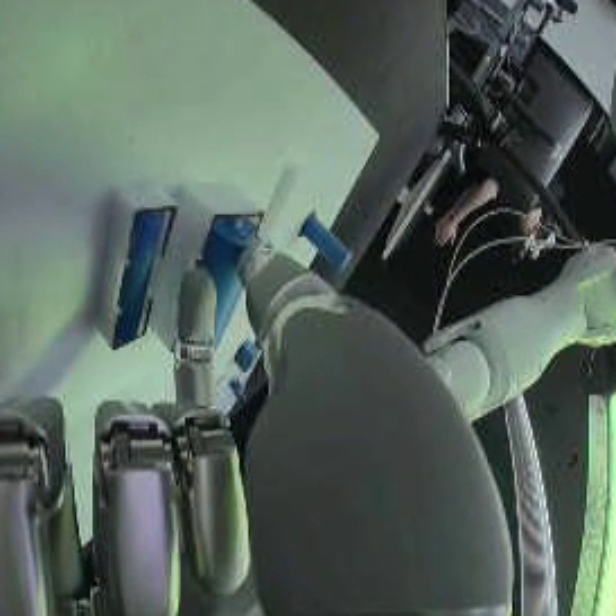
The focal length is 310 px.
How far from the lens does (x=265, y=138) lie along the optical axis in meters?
0.15

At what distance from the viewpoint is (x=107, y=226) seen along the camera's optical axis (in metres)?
0.09

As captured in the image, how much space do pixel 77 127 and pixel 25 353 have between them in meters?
0.07

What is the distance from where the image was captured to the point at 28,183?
0.195 feet

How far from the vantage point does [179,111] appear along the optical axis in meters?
0.10

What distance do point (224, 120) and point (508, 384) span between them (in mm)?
445

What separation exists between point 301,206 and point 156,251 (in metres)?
0.14

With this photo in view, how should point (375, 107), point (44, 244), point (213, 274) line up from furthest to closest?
point (375, 107)
point (213, 274)
point (44, 244)

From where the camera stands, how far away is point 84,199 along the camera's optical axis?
80 millimetres

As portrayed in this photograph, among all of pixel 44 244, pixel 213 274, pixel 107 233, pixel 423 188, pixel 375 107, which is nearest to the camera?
pixel 44 244

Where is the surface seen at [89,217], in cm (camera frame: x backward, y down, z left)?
(-8.5, -2.8, 7.2)

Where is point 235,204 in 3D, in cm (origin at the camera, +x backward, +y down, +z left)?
(-13.6, -3.9, 3.2)

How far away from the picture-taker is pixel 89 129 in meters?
0.07

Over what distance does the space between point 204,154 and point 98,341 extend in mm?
84

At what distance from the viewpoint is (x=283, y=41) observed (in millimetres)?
123

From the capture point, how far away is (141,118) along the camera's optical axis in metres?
0.09

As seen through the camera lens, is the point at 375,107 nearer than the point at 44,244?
No

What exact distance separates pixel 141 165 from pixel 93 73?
1.35 inches

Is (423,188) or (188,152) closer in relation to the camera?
(188,152)

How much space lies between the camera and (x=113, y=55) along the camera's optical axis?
2.57 inches

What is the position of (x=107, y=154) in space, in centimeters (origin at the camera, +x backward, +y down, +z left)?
(-8.0, -4.3, 6.2)
